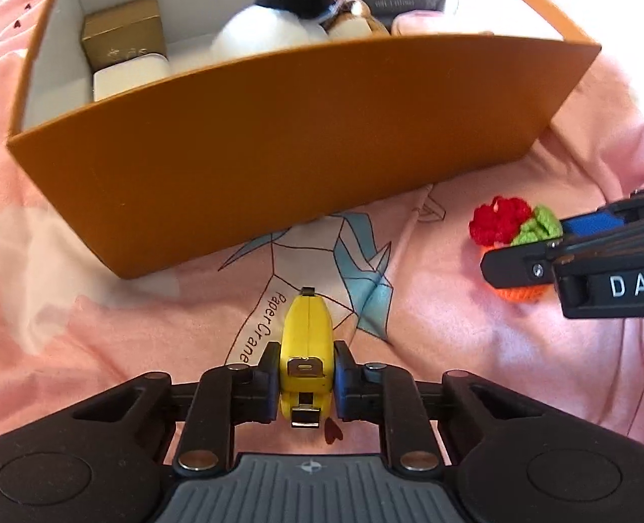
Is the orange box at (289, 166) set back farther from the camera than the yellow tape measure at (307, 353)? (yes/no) Yes.
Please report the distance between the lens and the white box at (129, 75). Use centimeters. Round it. The white box at (129, 75) sits 21 centimeters from the camera.
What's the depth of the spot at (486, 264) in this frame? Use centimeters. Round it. The spot at (486, 264) is at a depth of 16 centimeters.
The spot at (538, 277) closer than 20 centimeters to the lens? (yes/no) Yes.
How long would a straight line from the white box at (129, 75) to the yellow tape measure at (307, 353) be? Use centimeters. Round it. The segment joining the white box at (129, 75) and the yellow tape measure at (307, 353) has a length of 22 centimeters.
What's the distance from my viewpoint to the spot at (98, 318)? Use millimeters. Looking through the camera, the spot at (98, 318) is about 156 millimeters away.
